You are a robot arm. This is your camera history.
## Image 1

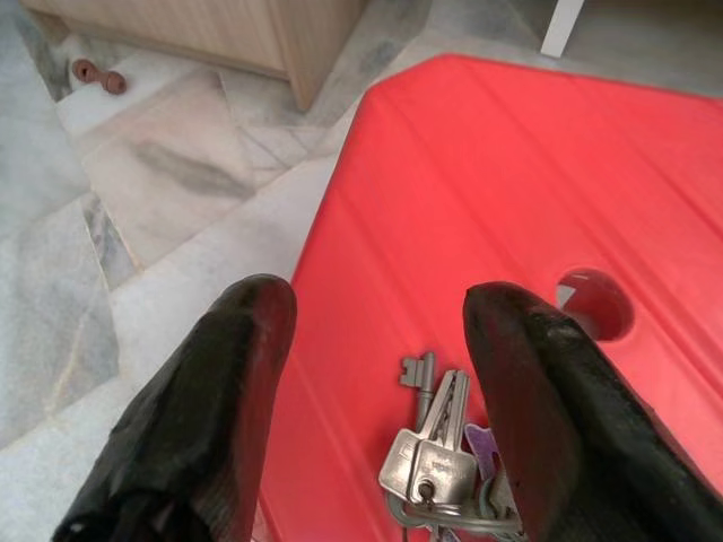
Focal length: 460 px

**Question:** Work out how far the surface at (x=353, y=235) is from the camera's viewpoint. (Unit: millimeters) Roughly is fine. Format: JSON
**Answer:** {"result_mm": 210}

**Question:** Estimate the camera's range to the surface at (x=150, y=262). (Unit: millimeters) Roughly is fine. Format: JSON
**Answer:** {"result_mm": 731}

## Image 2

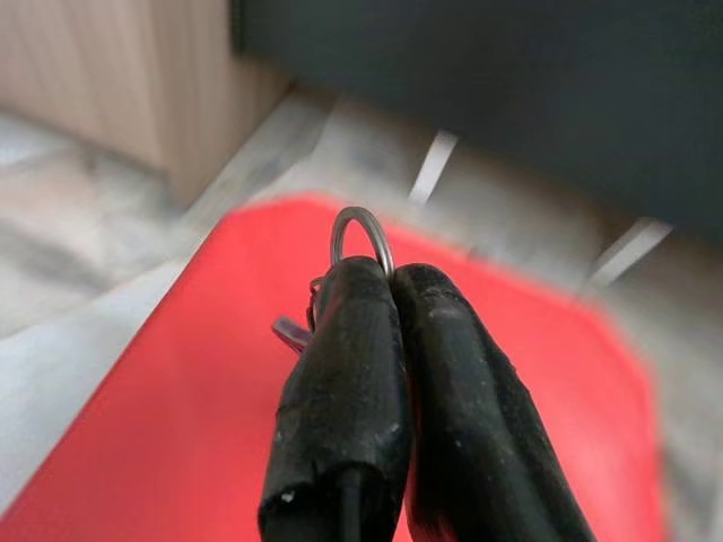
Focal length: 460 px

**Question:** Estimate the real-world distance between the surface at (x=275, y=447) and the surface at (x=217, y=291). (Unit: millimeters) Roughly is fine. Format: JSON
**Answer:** {"result_mm": 165}

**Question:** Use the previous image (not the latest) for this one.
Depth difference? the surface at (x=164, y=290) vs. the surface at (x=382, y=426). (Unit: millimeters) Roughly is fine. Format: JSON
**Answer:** {"result_mm": 534}

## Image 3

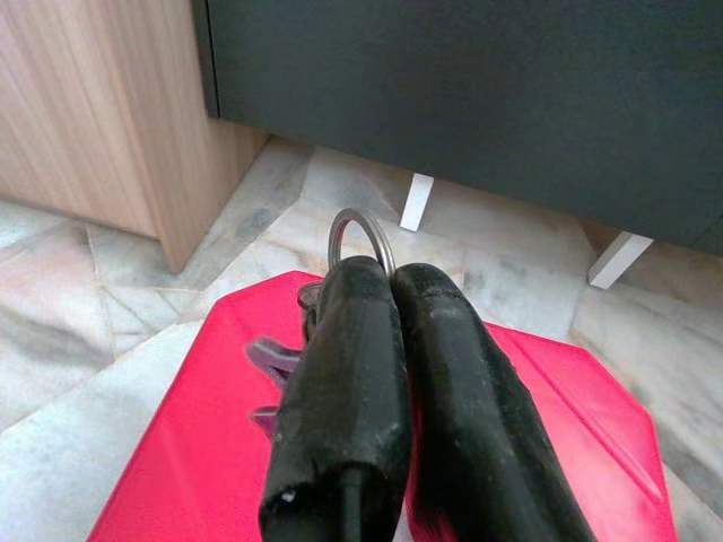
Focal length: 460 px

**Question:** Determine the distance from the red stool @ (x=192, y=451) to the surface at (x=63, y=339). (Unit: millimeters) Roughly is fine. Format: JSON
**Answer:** {"result_mm": 630}

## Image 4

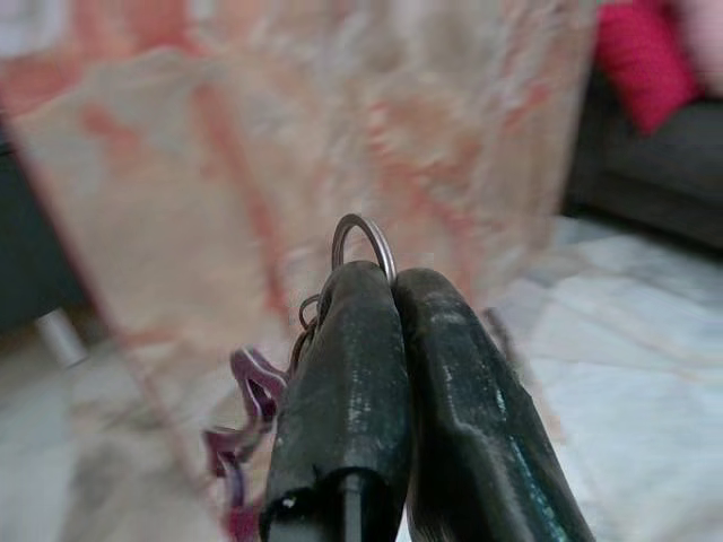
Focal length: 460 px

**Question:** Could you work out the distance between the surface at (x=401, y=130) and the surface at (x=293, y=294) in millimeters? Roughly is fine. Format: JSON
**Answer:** {"result_mm": 203}

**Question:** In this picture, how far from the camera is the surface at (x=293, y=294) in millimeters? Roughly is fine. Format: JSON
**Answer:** {"result_mm": 447}

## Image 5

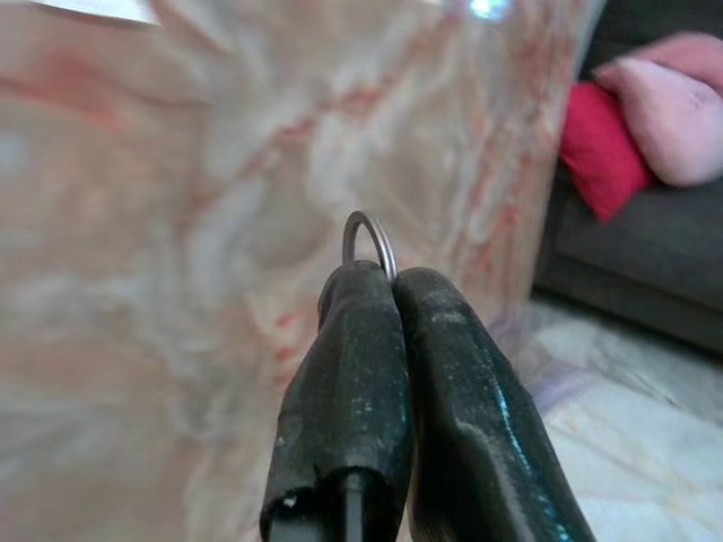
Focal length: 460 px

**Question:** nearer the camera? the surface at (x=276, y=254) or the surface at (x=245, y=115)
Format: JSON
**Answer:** {"result": "surface at (x=245, y=115)"}

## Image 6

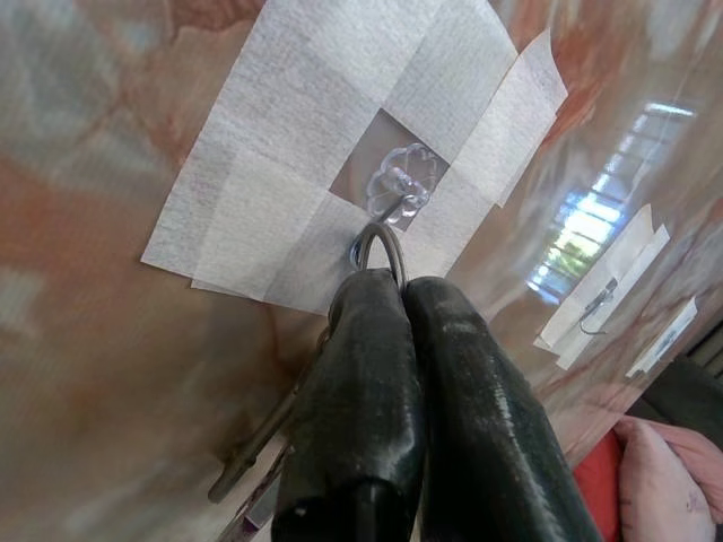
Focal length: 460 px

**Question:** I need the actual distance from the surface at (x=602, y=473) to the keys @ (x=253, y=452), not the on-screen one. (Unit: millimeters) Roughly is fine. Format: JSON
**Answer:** {"result_mm": 968}

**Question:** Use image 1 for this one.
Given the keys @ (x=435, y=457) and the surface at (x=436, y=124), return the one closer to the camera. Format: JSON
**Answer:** {"result": "keys @ (x=435, y=457)"}

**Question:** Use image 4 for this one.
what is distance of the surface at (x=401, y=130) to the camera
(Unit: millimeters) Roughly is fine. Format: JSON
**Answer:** {"result_mm": 478}

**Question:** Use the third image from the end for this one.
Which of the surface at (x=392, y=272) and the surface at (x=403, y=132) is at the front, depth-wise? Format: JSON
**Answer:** {"result": "surface at (x=392, y=272)"}

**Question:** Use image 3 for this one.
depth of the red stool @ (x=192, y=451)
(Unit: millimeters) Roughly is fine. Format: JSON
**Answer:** {"result_mm": 209}

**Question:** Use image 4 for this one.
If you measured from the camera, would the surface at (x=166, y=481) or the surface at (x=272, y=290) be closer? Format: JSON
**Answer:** {"result": "surface at (x=272, y=290)"}

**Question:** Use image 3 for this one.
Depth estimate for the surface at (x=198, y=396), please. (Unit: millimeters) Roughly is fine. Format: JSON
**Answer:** {"result_mm": 225}

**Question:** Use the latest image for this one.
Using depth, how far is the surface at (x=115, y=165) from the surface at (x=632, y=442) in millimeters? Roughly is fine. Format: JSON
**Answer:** {"result_mm": 1074}

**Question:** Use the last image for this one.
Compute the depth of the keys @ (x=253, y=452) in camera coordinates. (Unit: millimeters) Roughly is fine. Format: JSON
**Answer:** {"result_mm": 136}

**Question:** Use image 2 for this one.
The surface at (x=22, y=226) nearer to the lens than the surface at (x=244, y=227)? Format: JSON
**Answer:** {"result": false}

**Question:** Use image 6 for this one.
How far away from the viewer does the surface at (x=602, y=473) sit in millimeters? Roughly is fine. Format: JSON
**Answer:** {"result_mm": 882}

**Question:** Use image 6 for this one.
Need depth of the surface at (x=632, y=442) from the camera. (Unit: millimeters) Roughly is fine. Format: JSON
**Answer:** {"result_mm": 899}

